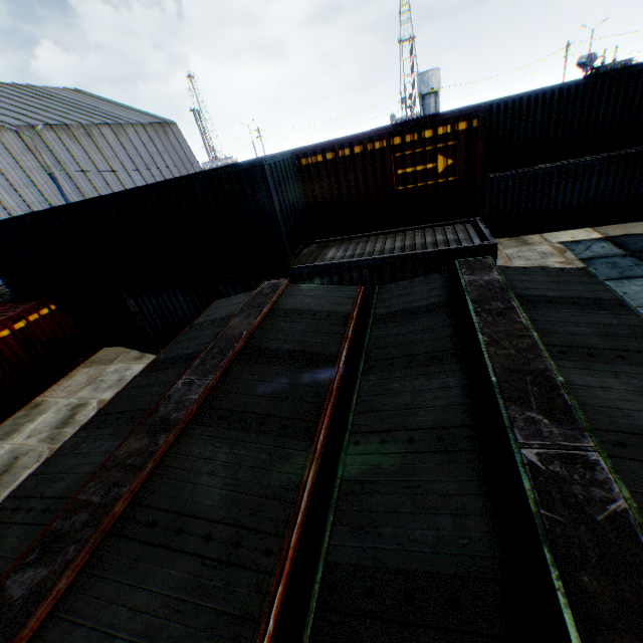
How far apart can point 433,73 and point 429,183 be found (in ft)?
208

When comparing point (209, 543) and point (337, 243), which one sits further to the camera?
point (337, 243)

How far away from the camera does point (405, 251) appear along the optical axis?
905 centimetres

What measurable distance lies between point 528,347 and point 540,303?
1315 mm

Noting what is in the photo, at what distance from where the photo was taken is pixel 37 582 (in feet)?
7.27

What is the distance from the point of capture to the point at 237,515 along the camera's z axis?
2629mm

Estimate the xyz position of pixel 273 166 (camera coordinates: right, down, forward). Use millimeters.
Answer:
(-1298, -4221, 8742)

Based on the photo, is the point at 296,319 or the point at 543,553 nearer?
the point at 543,553

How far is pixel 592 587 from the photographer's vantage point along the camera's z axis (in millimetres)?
1609

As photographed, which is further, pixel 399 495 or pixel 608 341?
pixel 608 341

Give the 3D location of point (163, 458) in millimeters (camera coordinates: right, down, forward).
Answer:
(-1549, 1342, 3146)

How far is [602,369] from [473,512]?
204cm

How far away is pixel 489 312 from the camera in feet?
12.7

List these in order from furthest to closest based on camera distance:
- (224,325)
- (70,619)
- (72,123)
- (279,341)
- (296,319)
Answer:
(72,123) > (224,325) > (296,319) > (279,341) > (70,619)

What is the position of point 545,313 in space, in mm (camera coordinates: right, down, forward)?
(2749, -93, 3953)

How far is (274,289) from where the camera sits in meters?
5.97

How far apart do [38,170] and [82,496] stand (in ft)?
99.1

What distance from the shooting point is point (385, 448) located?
289 cm

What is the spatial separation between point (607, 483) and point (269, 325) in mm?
4210

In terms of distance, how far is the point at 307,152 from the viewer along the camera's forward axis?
10.2m

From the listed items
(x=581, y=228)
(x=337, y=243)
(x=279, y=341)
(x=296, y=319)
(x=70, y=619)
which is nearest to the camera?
(x=70, y=619)

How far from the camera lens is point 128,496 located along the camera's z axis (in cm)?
268

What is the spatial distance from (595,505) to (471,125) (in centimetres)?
989
